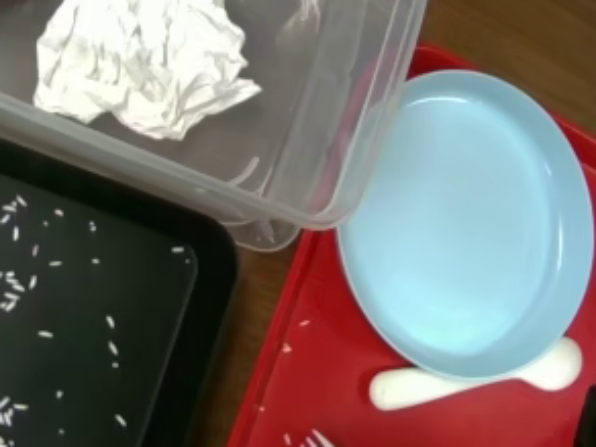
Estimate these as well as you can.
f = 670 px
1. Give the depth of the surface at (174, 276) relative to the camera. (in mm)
approx. 350 mm
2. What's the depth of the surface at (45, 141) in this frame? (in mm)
approx. 319 mm
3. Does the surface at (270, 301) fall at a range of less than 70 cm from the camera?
yes
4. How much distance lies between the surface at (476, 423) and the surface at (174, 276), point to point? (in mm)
approx. 206 mm
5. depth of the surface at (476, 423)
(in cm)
approx. 41.4 cm
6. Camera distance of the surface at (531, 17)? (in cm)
approx. 46.7 cm
